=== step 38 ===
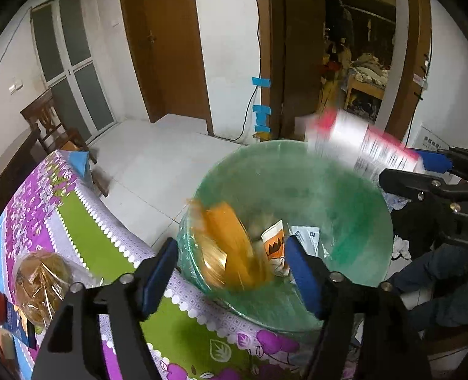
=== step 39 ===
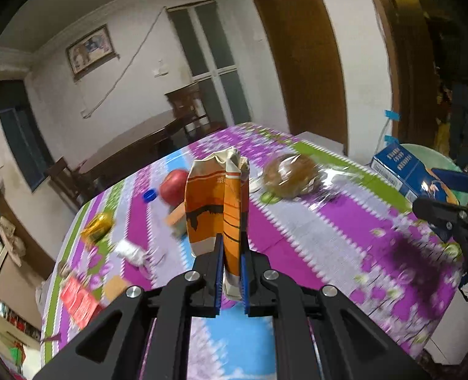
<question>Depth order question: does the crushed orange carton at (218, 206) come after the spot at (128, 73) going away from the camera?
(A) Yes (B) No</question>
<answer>(B) No</answer>
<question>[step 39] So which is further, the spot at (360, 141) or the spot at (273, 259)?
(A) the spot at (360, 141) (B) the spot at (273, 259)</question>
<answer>(A) the spot at (360, 141)</answer>
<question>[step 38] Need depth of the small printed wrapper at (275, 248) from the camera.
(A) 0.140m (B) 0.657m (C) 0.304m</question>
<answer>(C) 0.304m</answer>
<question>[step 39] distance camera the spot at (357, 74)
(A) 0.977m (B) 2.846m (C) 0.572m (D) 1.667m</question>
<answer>(A) 0.977m</answer>
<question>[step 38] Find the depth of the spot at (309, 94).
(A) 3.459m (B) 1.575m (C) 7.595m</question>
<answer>(B) 1.575m</answer>
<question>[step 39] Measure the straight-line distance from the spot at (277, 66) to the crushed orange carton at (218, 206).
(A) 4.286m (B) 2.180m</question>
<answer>(B) 2.180m</answer>
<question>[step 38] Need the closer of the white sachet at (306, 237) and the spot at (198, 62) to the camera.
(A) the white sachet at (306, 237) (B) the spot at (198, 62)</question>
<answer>(A) the white sachet at (306, 237)</answer>
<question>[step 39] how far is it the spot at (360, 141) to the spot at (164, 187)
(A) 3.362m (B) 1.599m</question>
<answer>(B) 1.599m</answer>
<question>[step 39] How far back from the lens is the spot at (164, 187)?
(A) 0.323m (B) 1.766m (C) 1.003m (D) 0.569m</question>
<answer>(A) 0.323m</answer>
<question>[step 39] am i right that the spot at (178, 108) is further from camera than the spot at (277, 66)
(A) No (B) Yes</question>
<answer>(B) Yes</answer>
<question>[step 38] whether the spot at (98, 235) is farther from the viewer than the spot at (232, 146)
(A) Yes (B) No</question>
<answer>(B) No</answer>
